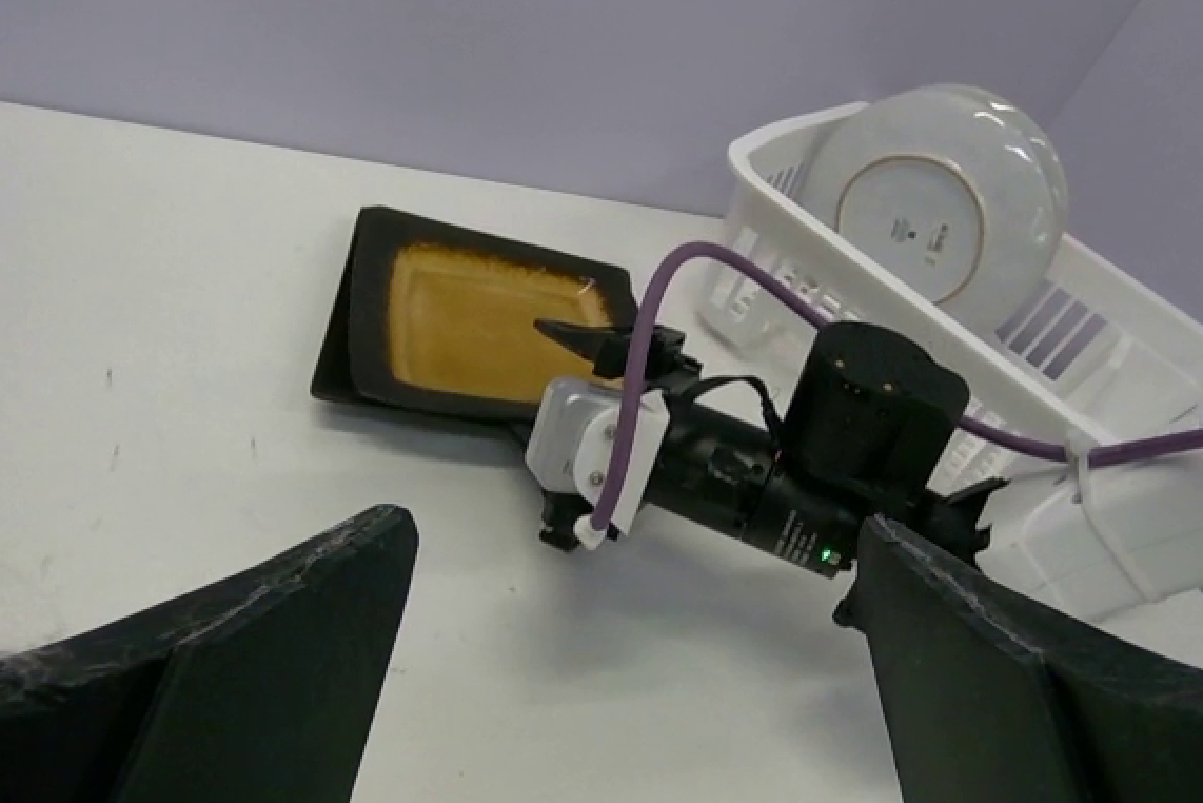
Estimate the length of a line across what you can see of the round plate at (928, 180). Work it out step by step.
Physical size ≈ 19.9 cm
Edges: (850, 119), (1045, 266)
Apparent size = √((1045 − 850)² + (266 − 119)²) = 244 px
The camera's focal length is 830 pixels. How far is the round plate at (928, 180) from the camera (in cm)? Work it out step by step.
Depth = focal length × physical size ÷ apparent size = 830 × 19.9 ÷ 244 = 67.7 cm
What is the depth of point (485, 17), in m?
0.626
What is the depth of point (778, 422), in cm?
39.5
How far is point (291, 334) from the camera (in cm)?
51.4
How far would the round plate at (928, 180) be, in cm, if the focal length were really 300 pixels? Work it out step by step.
Depth = focal length × physical size ÷ apparent size = 300 × 19.9 ÷ 244 = 24.5 cm
